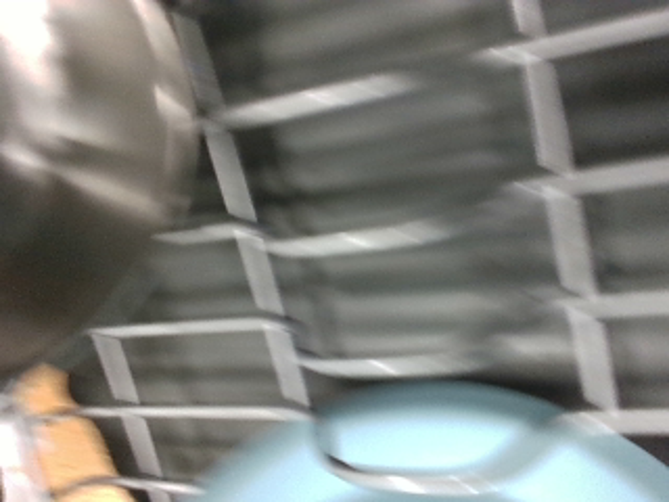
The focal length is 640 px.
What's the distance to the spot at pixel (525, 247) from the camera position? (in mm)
181
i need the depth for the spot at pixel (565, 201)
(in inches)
6.8
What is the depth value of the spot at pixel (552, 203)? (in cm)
17.4
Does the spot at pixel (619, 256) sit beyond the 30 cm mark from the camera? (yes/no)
No.
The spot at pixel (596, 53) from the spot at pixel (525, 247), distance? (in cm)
5.4
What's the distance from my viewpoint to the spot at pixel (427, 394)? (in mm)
196
